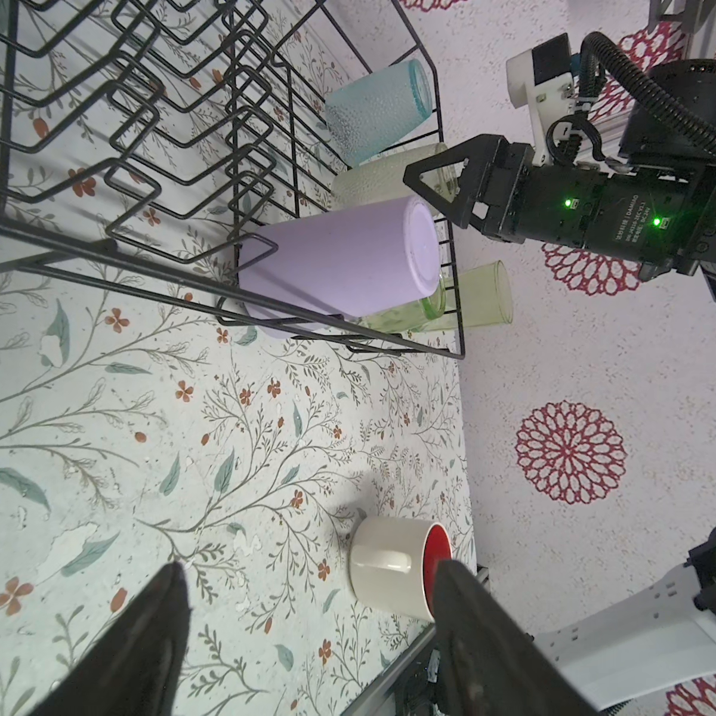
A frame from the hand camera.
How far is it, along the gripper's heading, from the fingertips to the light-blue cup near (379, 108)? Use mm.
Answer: I'd say 416 mm.
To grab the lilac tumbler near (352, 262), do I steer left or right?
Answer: Pretty sure it's right.
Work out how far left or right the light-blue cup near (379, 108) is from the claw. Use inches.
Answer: It comes to 2.8 in to the right.
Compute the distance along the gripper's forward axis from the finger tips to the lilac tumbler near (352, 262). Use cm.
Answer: Something like 19.0 cm.
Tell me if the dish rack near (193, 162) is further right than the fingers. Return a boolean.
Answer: false
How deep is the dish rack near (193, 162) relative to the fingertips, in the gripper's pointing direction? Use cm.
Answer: Roughly 28.3 cm ahead of the tips.
